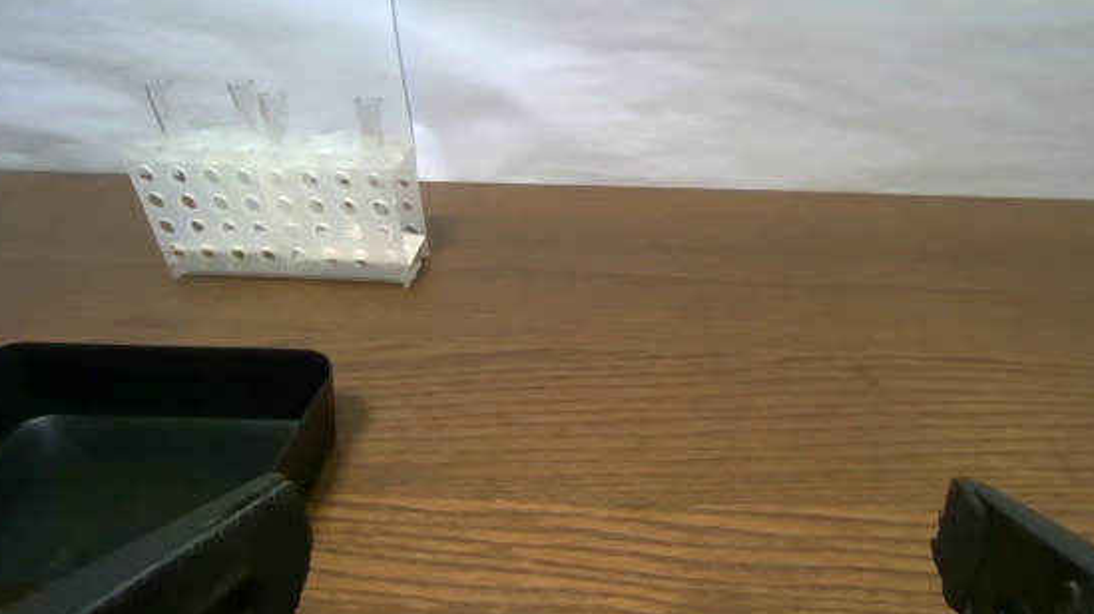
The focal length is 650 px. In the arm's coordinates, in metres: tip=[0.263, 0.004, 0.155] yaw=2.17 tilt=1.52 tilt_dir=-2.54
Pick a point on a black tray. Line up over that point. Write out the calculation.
Black tray: pixel (134, 429)
Where the gripper would land: below the picture
Gap right in the picture ≈ -0.256 m
Gap up in the picture ≈ 0.184 m
Picture right, in the arm's axes = (cos(yaw), sin(yaw)) = (cos(2.17), sin(2.17)) = (-0.564, 0.826)
Picture up, in the arm's axes = (-sin(yaw), cos(yaw)) = (-0.826, -0.564)
Move = gap right * picture right + gap up * picture up = -0.256 * (-0.564, 0.826) + 0.184 * (-0.826, -0.564) = (-0.008, -0.315) m
New position = tip + move = (0.263, 0.004) + (-0.008, -0.315) = (0.255, -0.311) m
Length of the move = sqrt((-0.008)^2 + (-0.315)^2) = 0.315 m
Lined up already (within 0.02 m)? 0.315 >= 0.02, so no
